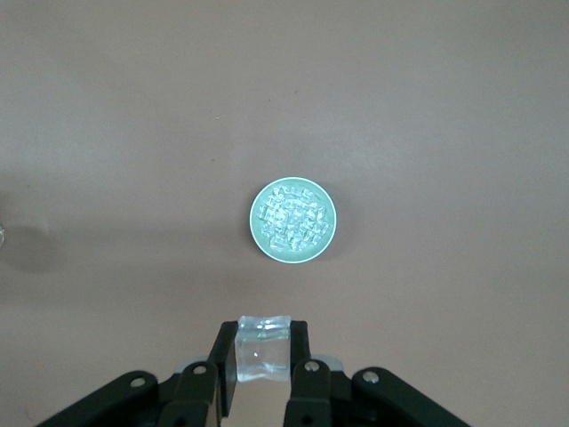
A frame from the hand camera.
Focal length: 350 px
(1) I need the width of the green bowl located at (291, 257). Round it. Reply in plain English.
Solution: The true width of the green bowl located at (291, 257) is 0.14 m.
